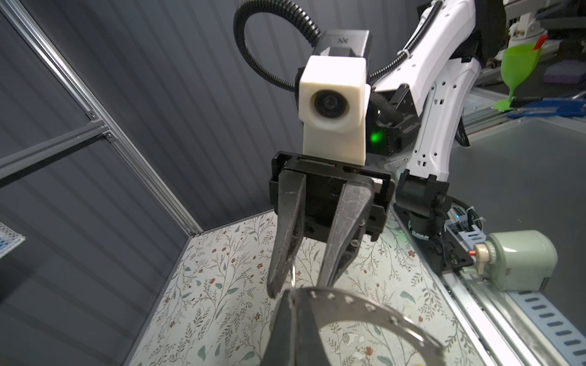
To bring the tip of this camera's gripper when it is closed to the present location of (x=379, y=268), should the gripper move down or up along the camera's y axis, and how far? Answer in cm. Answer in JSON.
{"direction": "down", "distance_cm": 12.2}

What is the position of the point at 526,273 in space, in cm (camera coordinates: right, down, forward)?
(35.0, 12.6, 30.7)

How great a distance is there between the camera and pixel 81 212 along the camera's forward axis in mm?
522

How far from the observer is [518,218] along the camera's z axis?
1.385 ft

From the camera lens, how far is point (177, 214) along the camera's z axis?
0.811 m

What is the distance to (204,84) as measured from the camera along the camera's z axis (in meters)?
0.594

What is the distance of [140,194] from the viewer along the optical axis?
69.8cm

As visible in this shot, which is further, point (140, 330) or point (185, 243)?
point (185, 243)

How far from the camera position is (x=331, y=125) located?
12.9 cm

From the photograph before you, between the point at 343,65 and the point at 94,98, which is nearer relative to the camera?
the point at 343,65

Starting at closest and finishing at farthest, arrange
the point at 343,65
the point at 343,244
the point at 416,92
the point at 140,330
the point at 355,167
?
the point at 343,65, the point at 343,244, the point at 355,167, the point at 416,92, the point at 140,330

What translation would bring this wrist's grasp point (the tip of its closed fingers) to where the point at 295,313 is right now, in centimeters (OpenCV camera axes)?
(0.2, -0.5, -1.8)

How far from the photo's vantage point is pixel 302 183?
155 millimetres

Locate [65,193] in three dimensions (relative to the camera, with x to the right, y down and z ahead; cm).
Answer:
(-55.7, 2.3, 50.1)

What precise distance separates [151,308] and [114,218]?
276 millimetres

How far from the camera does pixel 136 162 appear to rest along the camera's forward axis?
693mm

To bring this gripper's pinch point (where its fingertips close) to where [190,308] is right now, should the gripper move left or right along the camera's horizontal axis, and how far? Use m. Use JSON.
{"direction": "left", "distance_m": 0.275}

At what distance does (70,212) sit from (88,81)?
0.352 meters

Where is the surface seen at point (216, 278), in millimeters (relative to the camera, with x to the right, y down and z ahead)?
(-222, 259, 596)

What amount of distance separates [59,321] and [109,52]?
614 mm

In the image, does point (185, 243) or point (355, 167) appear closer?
point (355, 167)

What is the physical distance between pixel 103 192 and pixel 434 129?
0.830 m

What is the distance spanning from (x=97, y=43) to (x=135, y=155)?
0.972 ft

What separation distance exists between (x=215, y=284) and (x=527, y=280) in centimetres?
65.5

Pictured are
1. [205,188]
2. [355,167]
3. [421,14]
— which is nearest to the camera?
[355,167]

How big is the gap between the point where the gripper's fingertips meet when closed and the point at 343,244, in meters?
0.048

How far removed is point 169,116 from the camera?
64.0 cm
